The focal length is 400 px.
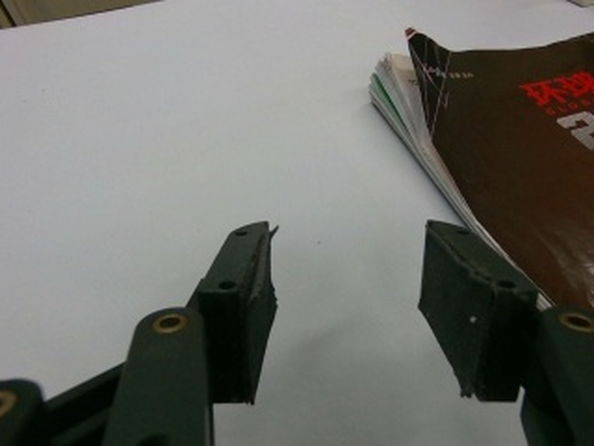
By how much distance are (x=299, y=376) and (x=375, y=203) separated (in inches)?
2.97

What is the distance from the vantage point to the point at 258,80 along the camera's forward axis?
9.33 inches

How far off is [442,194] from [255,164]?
8.3cm

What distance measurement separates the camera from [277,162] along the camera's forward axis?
0.18m

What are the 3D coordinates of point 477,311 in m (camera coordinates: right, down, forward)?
(0.033, 0.016, 0.072)

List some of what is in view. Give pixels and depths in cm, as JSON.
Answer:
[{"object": "dark flat magazine", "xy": [591, 186], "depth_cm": 15.0}]

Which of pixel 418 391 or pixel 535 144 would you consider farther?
pixel 535 144

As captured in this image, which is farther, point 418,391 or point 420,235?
point 420,235

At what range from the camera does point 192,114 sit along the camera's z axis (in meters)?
0.22

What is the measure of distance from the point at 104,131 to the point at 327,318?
0.526ft

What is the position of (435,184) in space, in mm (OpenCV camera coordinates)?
(58, -16, 166)

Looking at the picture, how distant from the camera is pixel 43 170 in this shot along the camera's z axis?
7.77 inches

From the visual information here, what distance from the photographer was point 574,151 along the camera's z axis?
16.3cm

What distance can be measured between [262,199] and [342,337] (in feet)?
0.23

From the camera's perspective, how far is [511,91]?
19.1 centimetres

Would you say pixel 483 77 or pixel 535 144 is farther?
pixel 483 77

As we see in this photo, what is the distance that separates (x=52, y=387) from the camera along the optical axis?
11.5cm

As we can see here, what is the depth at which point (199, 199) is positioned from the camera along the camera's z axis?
173 millimetres
